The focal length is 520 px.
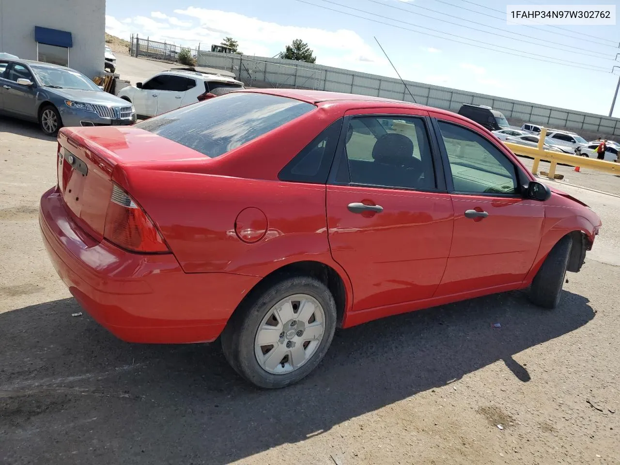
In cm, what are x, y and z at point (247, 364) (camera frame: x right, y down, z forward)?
(-35, 74, 291)

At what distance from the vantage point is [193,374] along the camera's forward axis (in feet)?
10.4

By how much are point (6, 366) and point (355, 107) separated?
2.59 metres

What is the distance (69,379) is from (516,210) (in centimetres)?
337

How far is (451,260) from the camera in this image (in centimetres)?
375

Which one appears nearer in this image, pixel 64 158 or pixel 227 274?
pixel 227 274

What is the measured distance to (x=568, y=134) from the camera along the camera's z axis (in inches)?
1168

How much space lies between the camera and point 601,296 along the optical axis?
18.1 feet

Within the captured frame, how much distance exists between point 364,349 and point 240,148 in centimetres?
178

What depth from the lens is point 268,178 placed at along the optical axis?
2.80m

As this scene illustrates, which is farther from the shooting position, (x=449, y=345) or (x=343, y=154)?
(x=449, y=345)

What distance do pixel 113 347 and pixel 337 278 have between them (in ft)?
5.01

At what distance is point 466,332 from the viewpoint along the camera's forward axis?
14.0 feet

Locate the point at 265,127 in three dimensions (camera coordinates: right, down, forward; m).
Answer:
(-0.26, -0.61, 3.04)

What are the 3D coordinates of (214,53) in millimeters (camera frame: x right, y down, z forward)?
(-8107, -15208, 43906)

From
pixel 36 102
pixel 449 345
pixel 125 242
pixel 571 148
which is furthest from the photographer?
pixel 571 148

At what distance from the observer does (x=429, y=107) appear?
388cm

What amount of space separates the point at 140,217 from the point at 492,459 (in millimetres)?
2235

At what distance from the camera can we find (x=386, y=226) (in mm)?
3238

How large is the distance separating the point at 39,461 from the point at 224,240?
1.29 meters

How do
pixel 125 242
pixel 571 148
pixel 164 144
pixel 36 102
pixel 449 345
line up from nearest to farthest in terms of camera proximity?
1. pixel 125 242
2. pixel 164 144
3. pixel 449 345
4. pixel 36 102
5. pixel 571 148

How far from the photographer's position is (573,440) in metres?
3.05

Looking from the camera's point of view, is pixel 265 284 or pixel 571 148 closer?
pixel 265 284
